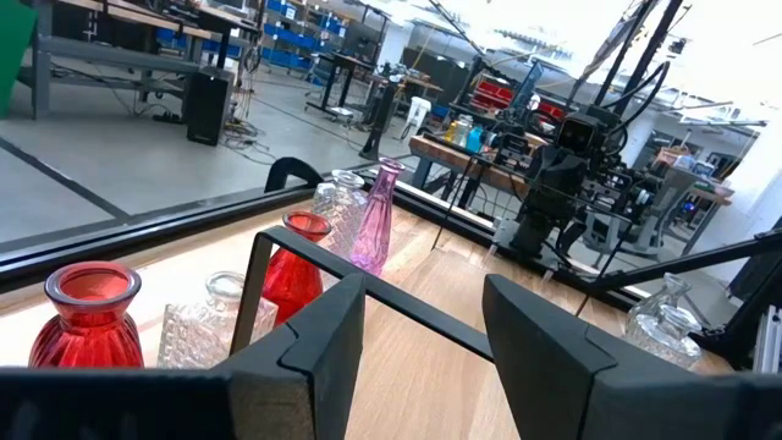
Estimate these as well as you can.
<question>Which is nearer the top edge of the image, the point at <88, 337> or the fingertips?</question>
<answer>The fingertips</answer>
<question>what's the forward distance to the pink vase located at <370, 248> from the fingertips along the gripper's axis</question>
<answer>31.5 cm</answer>
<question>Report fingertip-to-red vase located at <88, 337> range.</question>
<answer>18.1 cm</answer>
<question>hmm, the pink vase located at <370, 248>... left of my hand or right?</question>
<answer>Left</answer>
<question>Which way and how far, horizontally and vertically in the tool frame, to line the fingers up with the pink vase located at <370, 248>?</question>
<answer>3.7 cm to the left / 12.4 cm down</answer>
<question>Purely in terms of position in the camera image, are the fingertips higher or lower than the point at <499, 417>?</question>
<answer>Higher</answer>
